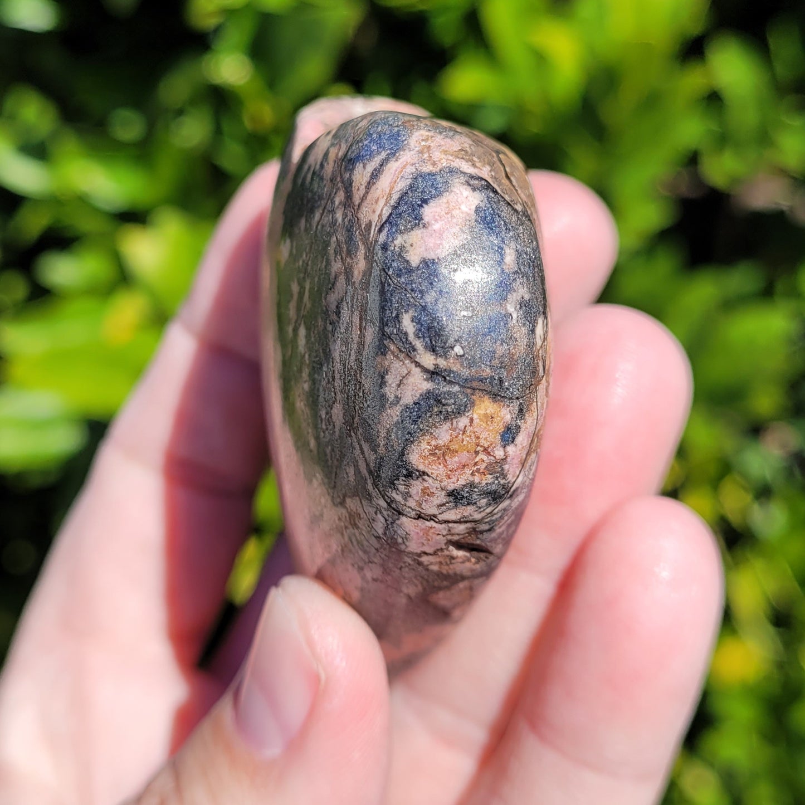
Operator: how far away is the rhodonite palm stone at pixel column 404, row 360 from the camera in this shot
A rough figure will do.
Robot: 109 mm
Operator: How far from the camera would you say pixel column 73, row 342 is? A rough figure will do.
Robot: 161 mm
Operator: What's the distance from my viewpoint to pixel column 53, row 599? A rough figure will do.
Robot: 158 mm
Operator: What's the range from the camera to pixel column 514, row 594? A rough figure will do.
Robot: 142 mm
